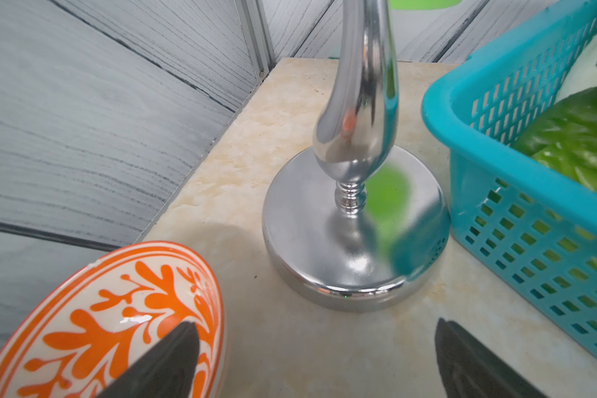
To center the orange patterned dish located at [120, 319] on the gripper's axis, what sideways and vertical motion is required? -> 4.6 inches to the left and 1.8 inches down
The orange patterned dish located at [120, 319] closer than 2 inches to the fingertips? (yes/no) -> no
